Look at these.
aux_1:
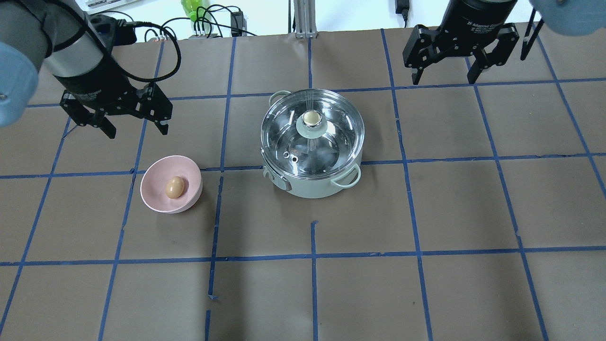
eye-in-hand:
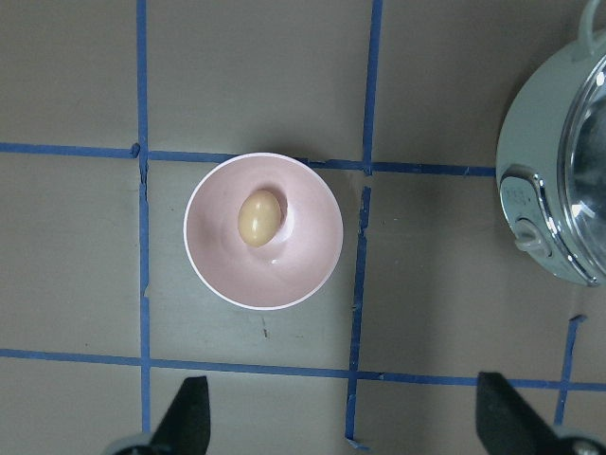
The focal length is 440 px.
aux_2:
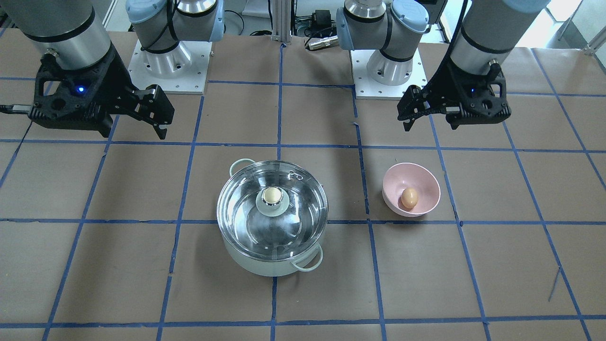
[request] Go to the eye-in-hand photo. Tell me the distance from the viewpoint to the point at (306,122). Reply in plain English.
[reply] About 455 millimeters from the camera.
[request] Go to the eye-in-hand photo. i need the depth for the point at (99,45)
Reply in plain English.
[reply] Estimated at 446 millimeters.
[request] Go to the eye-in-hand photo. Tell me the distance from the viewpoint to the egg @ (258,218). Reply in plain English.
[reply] It's about 432 millimeters away.
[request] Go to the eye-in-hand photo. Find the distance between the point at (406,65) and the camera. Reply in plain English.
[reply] Looks like 442 millimeters.
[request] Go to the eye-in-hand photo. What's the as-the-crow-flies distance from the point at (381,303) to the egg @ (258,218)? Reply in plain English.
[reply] My estimate is 168 millimeters.
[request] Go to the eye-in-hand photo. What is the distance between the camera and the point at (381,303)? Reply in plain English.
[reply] It's about 485 millimeters away.
